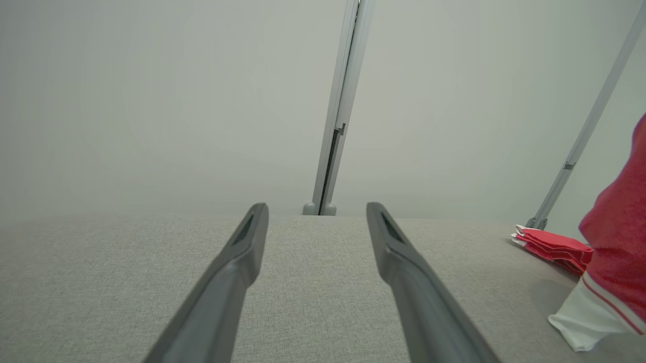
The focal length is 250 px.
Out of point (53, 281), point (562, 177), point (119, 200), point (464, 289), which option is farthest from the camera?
point (562, 177)

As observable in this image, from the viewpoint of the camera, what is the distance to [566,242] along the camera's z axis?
0.44 metres

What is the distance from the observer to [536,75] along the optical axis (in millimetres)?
776

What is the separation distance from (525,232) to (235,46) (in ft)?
2.42

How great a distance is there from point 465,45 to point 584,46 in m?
0.48

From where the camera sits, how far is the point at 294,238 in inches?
14.77

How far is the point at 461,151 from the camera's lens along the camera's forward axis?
0.83 meters

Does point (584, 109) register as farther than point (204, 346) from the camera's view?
Yes

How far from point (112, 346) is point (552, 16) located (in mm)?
1210

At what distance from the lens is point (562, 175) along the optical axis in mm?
976

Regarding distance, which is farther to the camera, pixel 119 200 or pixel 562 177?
pixel 562 177

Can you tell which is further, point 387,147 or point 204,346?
point 387,147

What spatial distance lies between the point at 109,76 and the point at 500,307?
836mm

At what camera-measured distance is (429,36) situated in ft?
2.17

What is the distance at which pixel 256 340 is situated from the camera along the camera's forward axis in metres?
0.21

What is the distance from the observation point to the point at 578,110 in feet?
2.86

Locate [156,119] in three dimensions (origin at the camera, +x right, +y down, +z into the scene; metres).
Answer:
(-0.402, -0.180, 0.590)

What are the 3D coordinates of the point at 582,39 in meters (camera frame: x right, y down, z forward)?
(0.855, -0.509, 0.756)

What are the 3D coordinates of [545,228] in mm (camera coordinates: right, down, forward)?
(1000, 156, 1078)

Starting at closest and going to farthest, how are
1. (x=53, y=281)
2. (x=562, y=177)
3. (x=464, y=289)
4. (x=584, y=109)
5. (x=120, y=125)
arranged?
(x=53, y=281) → (x=464, y=289) → (x=120, y=125) → (x=584, y=109) → (x=562, y=177)

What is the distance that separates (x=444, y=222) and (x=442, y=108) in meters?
0.40

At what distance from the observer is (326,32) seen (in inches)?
23.85

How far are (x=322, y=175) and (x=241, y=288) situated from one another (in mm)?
696
